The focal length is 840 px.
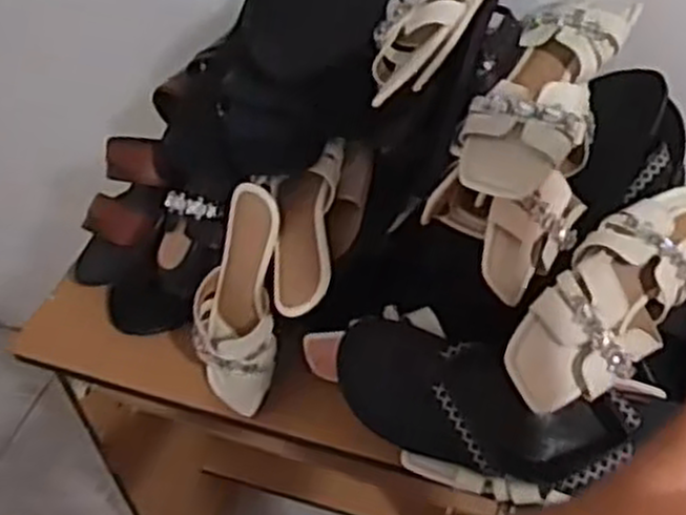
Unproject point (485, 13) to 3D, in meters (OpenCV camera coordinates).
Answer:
(0.130, -0.222, 0.752)

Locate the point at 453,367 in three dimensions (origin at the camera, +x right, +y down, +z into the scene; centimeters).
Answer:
(9.9, 9.7, 74.9)

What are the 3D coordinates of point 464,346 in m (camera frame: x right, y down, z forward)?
(0.110, 0.079, 0.753)

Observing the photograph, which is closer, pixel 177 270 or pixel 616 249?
pixel 616 249

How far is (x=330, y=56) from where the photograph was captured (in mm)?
783

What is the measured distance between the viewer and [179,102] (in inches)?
36.47

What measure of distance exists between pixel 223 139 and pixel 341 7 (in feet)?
0.555

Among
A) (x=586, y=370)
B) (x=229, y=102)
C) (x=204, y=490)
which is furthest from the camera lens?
(x=204, y=490)

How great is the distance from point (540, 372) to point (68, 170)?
1.329m

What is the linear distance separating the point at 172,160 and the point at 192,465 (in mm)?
514

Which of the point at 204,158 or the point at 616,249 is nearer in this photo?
the point at 616,249

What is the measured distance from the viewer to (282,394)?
0.825 meters

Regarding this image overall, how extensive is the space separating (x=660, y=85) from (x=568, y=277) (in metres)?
0.263

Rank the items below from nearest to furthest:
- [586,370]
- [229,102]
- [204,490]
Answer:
[586,370]
[229,102]
[204,490]

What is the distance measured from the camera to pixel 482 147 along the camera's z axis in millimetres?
714

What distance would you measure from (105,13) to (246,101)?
1.068 m

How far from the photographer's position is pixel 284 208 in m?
0.774

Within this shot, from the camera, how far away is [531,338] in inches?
27.81

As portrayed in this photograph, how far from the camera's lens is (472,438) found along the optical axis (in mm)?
737

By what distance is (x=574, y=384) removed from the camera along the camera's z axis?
0.706 m

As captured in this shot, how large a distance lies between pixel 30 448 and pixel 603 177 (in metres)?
1.239

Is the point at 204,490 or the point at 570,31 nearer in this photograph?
the point at 570,31

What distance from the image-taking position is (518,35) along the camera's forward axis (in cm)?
77.9
